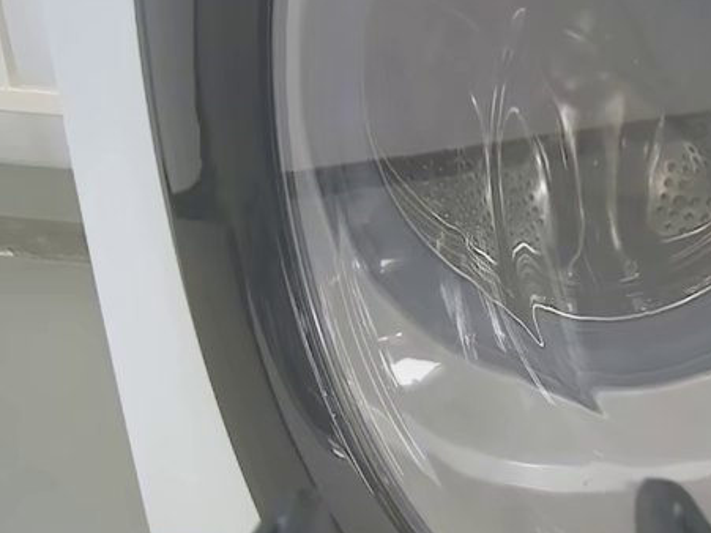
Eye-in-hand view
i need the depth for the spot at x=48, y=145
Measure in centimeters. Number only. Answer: 138.6
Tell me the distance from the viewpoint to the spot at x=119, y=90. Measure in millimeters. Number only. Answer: 447
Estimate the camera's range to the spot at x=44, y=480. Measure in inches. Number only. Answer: 33.1
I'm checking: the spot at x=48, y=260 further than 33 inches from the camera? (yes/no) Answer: yes
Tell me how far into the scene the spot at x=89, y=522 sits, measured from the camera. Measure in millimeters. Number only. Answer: 777
